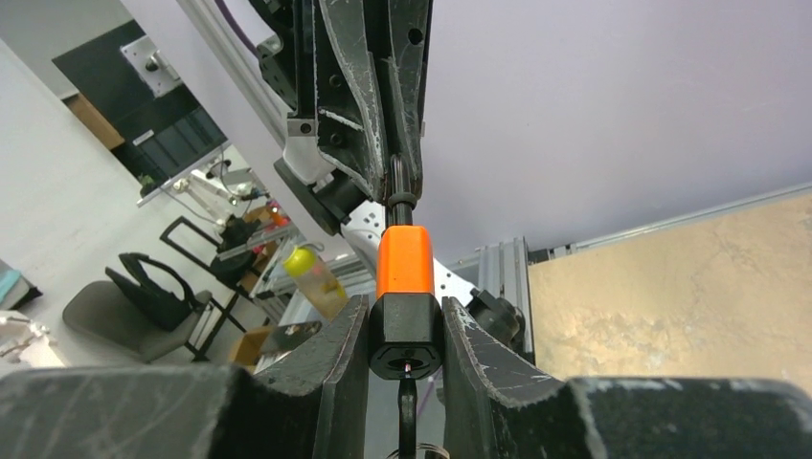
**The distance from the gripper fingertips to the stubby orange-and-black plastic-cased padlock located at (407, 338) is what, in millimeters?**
That's about 32mm.

